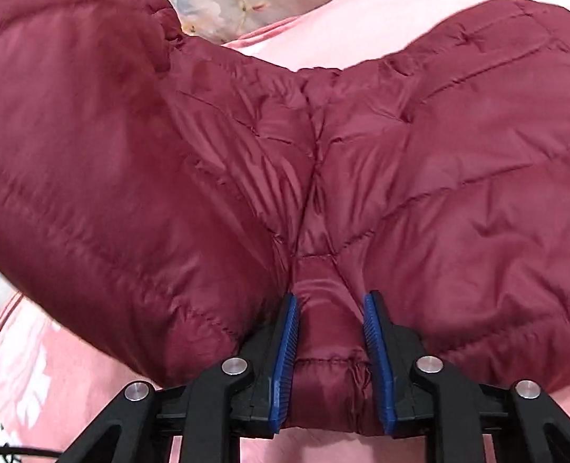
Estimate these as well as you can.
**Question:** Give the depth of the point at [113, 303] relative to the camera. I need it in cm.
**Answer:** 8.2 cm.

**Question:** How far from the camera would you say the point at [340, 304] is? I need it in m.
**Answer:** 0.125 m.

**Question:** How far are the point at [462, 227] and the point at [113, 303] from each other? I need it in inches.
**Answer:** 4.8 in.

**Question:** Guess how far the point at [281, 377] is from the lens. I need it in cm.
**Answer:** 7.9 cm.

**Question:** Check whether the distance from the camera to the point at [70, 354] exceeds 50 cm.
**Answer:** No.

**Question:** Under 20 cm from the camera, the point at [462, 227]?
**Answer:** Yes.

